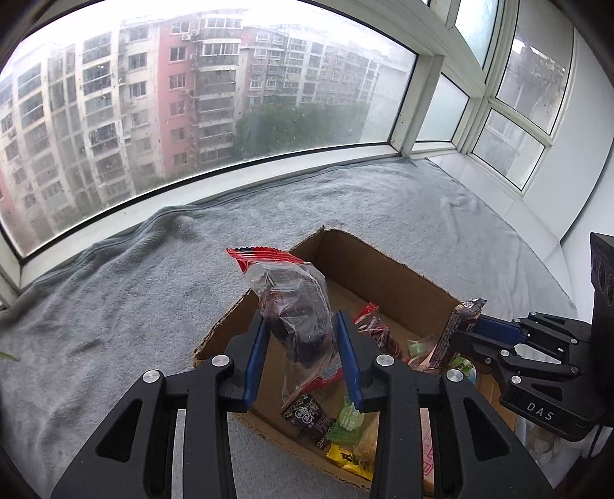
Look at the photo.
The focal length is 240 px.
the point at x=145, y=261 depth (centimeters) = 22.8
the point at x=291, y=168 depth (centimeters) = 38.5
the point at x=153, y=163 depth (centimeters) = 25.0
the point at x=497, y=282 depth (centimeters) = 30.7
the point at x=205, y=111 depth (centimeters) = 25.1
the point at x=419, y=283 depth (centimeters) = 19.9
